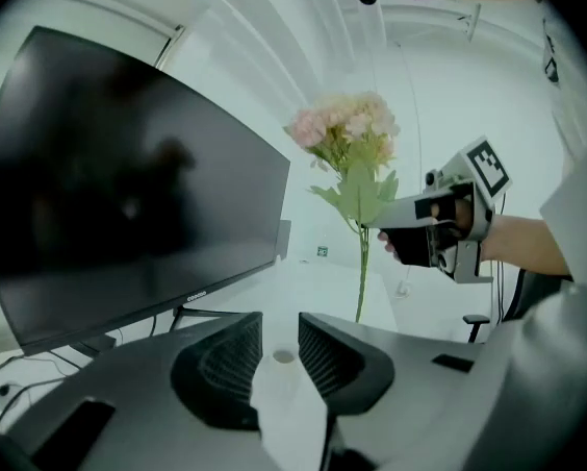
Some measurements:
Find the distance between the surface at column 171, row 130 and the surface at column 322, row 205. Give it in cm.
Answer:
107.2 cm
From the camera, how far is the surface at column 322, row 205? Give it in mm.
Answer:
1155 mm
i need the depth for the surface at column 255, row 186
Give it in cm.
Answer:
36.0 cm
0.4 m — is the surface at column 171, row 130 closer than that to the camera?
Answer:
Yes
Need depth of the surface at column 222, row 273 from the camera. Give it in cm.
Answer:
32.2 cm
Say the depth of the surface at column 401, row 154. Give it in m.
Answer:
0.917 m
